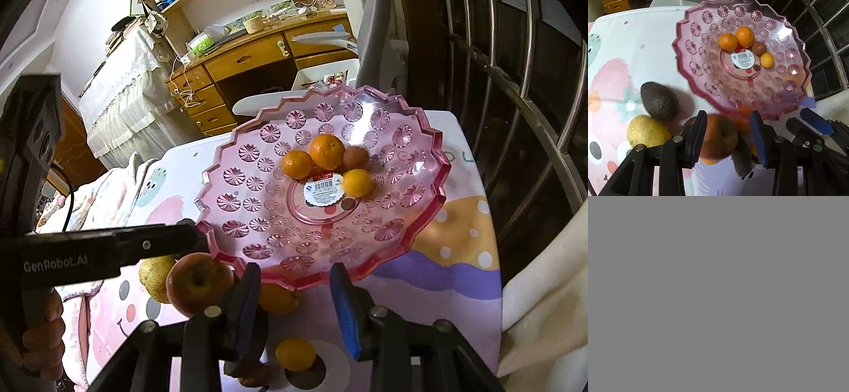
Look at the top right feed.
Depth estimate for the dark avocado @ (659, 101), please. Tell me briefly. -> Depth: 172 millimetres.
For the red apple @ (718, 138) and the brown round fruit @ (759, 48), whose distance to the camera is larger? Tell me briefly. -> The brown round fruit is further.
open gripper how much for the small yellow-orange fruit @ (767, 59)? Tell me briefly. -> Probably around 31 millimetres.
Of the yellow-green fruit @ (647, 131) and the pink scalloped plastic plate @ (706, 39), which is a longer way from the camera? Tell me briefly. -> The pink scalloped plastic plate is more distant.
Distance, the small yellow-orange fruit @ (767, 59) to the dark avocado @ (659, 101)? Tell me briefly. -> Around 220 millimetres.
